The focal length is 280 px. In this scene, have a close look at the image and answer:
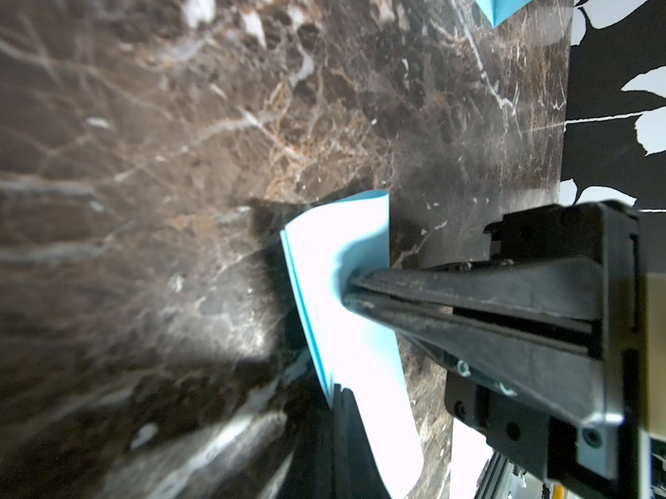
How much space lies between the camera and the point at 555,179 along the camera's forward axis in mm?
490

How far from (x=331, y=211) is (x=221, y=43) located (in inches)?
1.98

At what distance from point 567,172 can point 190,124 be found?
2.548 ft

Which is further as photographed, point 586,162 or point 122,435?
point 586,162

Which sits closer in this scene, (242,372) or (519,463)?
(242,372)

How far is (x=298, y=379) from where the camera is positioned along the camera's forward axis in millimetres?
91

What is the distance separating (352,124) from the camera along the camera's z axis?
9.9cm

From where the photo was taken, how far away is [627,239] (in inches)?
3.18

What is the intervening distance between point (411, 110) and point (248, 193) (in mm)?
92

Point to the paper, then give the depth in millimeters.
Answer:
[359,346], 107 millimeters

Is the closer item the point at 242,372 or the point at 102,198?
the point at 102,198

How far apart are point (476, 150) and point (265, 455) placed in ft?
0.663

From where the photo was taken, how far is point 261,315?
0.260ft

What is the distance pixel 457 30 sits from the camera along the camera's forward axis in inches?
6.12

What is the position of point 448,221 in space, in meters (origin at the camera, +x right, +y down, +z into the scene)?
(0.070, -0.016, 0.168)

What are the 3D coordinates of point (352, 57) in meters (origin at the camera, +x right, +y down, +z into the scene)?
(0.007, -0.063, 0.096)

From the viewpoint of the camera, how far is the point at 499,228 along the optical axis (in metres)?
0.133

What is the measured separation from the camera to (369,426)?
11.5 centimetres
